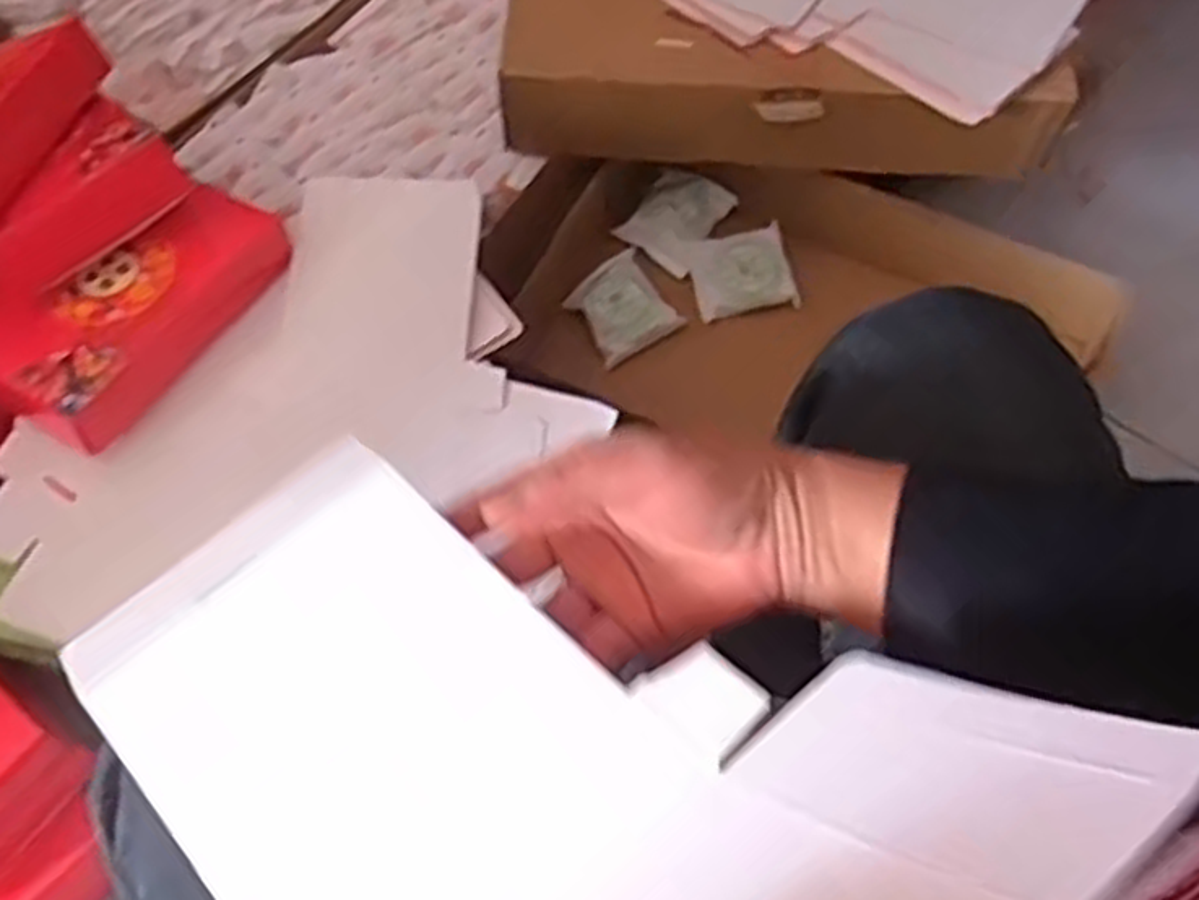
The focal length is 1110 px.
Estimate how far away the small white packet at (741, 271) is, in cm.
102.0
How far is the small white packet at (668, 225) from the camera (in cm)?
105.3
